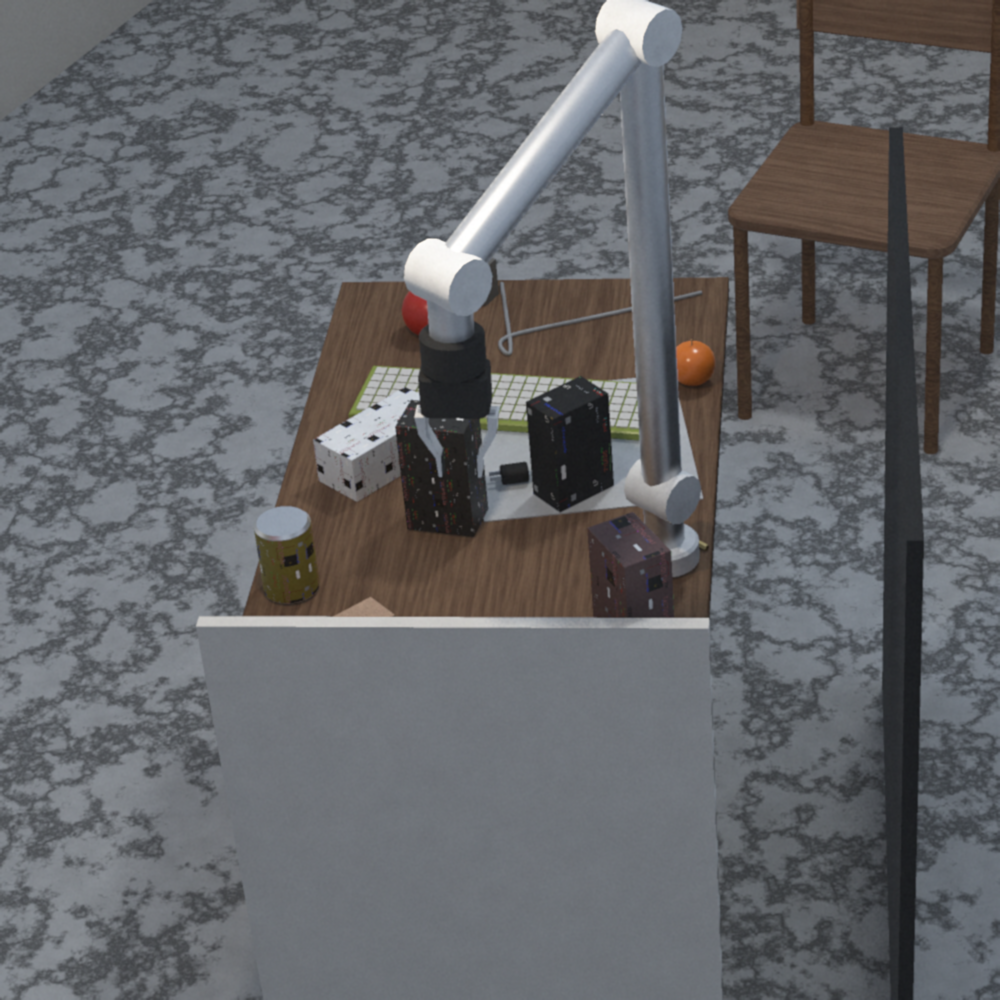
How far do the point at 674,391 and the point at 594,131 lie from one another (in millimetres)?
3049

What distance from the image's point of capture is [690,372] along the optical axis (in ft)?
12.060

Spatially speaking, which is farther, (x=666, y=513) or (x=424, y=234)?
(x=424, y=234)

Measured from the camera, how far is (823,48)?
21.132 ft

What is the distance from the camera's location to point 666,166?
3033 millimetres

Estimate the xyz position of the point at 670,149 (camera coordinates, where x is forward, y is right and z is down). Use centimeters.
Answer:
(606.1, 40.1, -82.4)

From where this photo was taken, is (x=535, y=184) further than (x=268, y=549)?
No

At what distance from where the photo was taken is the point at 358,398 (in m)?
3.726

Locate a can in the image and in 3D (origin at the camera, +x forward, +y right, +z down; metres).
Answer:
(286,555), at (3.310, -0.274, 0.071)

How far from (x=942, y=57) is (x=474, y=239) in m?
3.752

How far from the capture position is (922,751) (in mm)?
4256

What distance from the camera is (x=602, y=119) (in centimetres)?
621.4

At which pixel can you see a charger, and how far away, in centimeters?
(511,473), 352.7 centimeters

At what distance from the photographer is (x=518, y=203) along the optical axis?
2.875 m

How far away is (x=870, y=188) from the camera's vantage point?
16.026ft

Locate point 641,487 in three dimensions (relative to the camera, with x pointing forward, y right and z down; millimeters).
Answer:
(3293, 181, -16)

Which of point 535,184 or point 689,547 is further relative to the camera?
point 689,547

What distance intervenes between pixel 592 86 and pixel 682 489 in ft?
1.981

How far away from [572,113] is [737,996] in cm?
153.1
